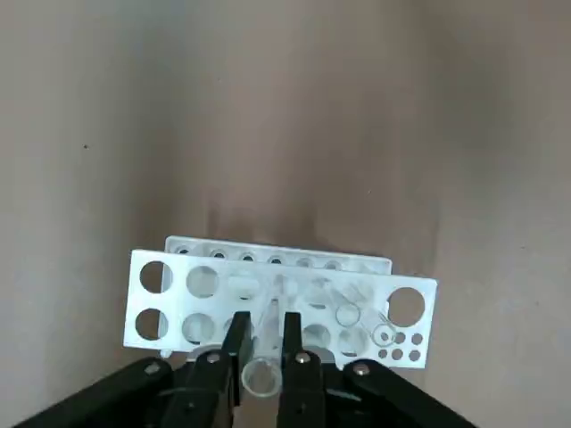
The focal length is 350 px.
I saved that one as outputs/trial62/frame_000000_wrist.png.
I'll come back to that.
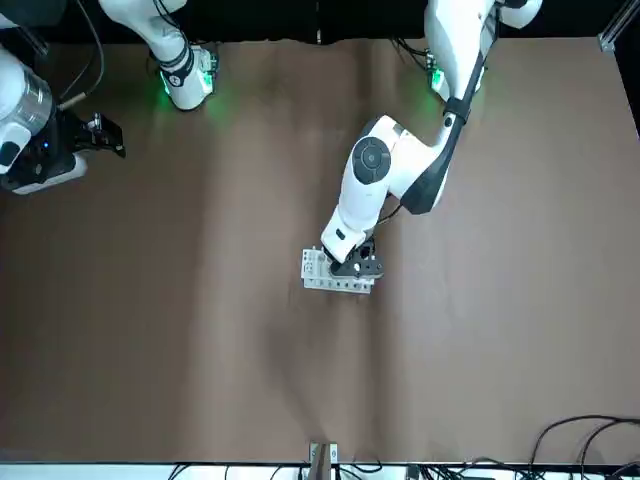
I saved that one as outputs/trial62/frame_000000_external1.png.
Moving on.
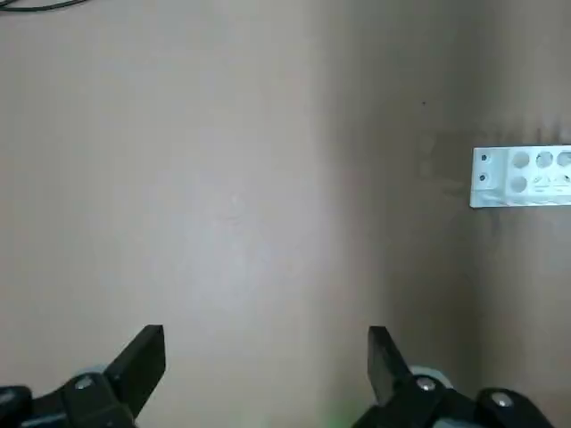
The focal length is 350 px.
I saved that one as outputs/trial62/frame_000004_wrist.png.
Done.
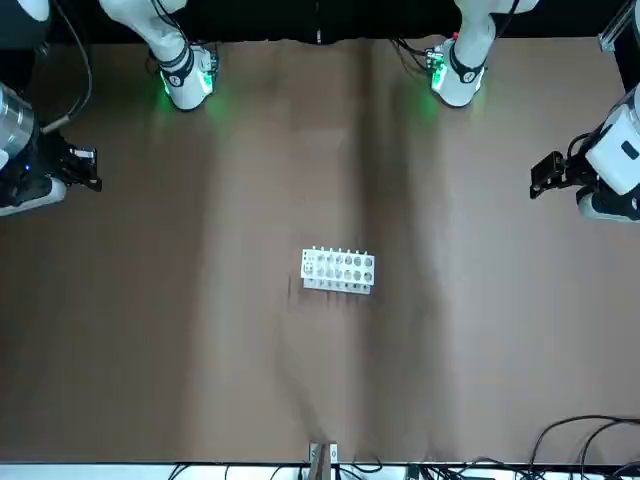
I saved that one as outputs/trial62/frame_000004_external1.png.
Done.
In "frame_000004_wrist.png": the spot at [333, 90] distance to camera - 55 cm
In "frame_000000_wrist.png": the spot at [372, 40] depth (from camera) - 33 cm
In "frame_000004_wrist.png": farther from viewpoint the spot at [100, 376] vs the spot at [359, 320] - the spot at [359, 320]
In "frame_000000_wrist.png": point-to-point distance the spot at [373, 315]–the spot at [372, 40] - 26 cm
